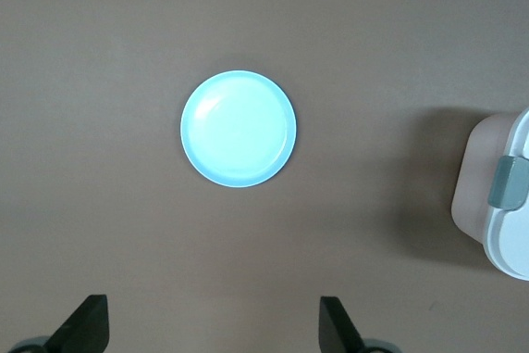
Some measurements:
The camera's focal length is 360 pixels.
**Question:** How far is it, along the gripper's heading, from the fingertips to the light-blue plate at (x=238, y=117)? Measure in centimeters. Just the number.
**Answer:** 43.1

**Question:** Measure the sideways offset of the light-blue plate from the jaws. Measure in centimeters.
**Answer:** right by 1.3

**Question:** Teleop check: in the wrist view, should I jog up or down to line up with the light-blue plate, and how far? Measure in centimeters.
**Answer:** up by 12.8

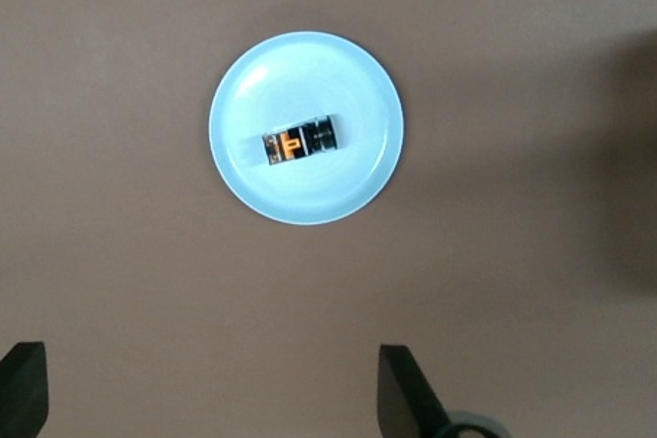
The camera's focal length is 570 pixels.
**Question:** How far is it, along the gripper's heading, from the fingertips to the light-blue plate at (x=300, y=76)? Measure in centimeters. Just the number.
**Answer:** 39.1

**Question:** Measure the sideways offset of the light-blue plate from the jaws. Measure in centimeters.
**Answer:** right by 5.9

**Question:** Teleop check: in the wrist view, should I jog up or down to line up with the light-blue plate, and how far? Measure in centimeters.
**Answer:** up by 11.1

